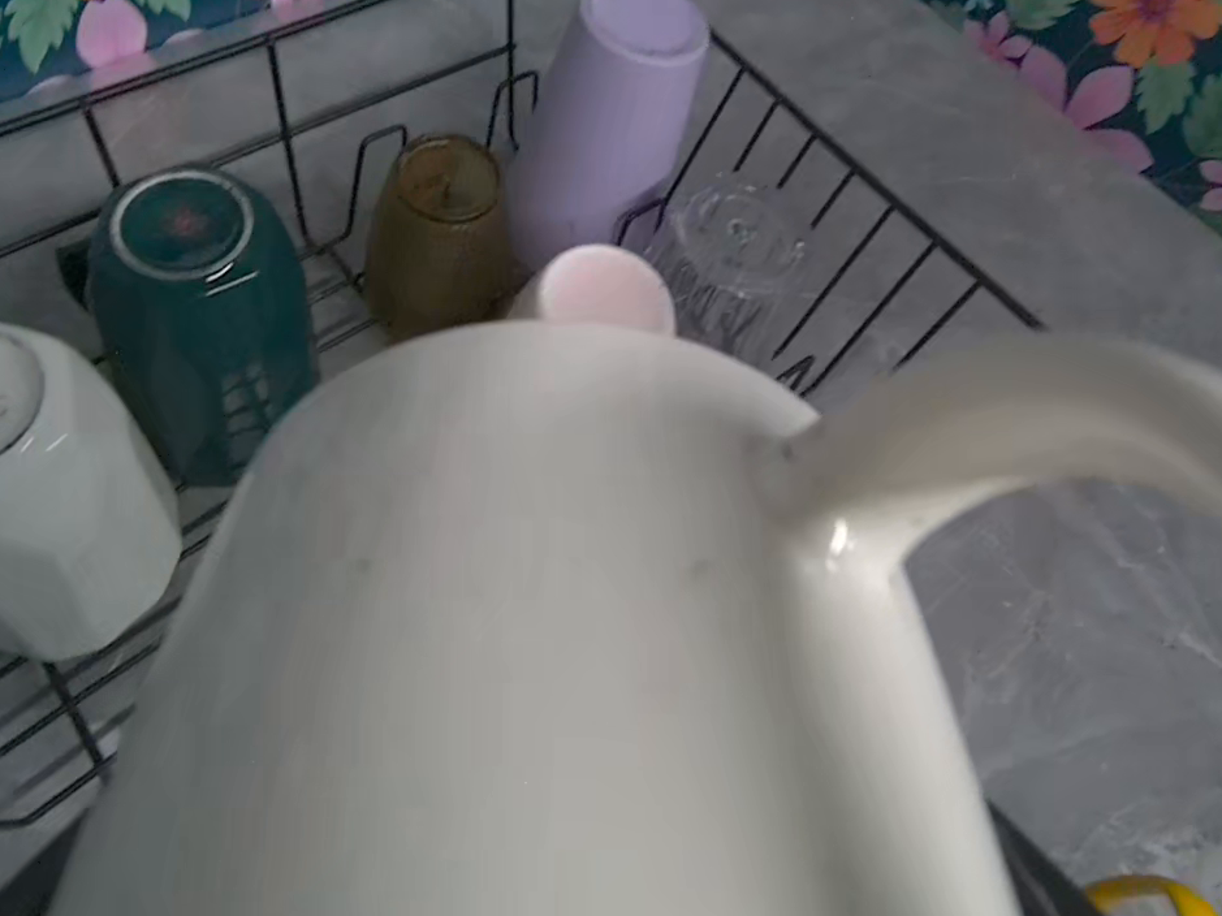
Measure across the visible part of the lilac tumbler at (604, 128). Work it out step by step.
Actual size ≈ 6.9 cm
Endpoints: (537, 106), (679, 154)
Size in the image = √((679 − 537)² + (154 − 106)²) = 150 px
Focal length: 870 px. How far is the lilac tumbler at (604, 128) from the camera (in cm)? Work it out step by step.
Depth = focal length × actual size / size in the image = 870 × 6.9 / 150 = 40.0 cm
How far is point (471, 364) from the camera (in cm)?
8.5
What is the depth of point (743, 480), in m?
0.077
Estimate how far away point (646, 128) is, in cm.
39.2
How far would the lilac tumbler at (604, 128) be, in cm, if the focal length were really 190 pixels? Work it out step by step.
Depth = focal length × actual size / size in the image = 190 × 6.9 / 150 = 8.7 cm
